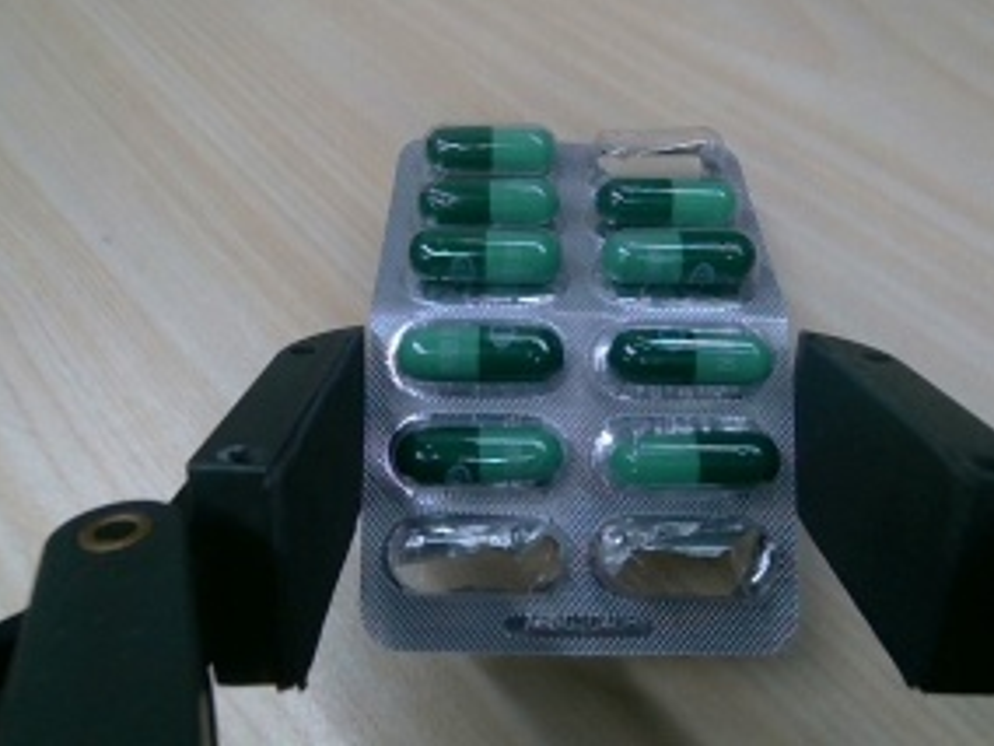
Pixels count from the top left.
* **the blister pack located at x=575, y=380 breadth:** 5 centimeters.
